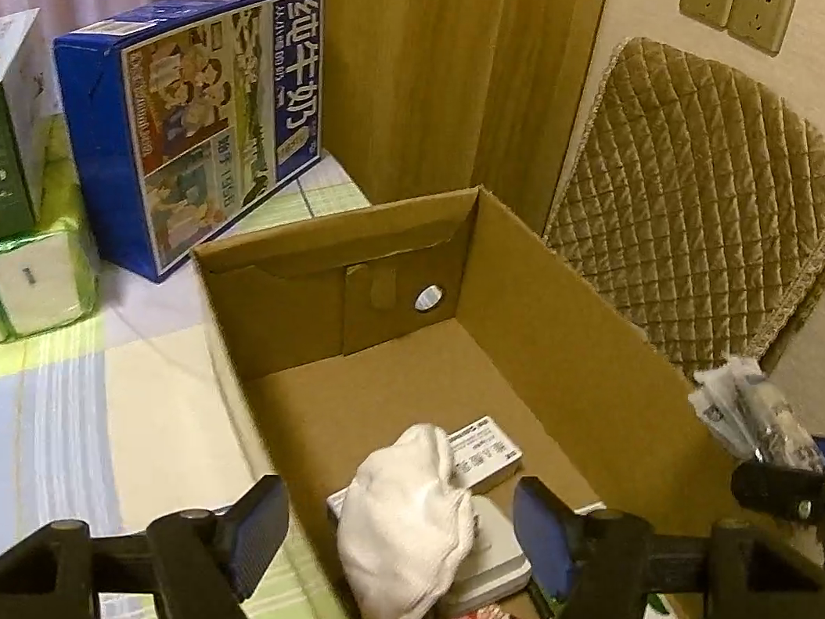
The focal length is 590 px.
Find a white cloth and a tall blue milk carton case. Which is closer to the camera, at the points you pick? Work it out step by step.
White cloth: at (408, 525), depth ≈ 26.3 cm
Tall blue milk carton case: at (190, 98), depth ≈ 43.4 cm
Compare the depths: 26.3 < 43.4
Closer: white cloth
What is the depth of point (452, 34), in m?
0.689
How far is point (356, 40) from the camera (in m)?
0.635
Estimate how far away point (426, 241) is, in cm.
41.3
